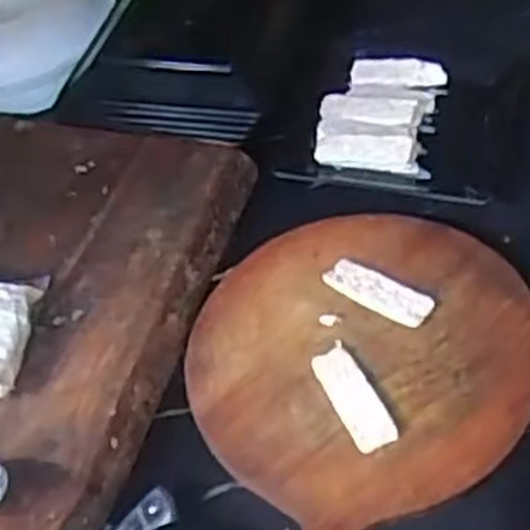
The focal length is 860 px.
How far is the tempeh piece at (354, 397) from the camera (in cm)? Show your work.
Endpoints: (325, 351), (384, 448)
Real span: about 7.9 cm
Apparent span = sqrt((384 - 325)^2 + (448 - 351)^2) = 114 px
Distance = focal length * real span / apparent span = 860 * 7.9 / 114 = 59.6 cm
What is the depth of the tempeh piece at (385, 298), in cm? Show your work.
Endpoints: (326, 270), (428, 318)
Real span: about 8.5 cm
Apparent span = sqrt((428 - 326)^2 + (318 - 270)^2) = 113 px
Distance = focal length * real span / apparent span = 860 * 8.5 / 113 = 64.7 cm
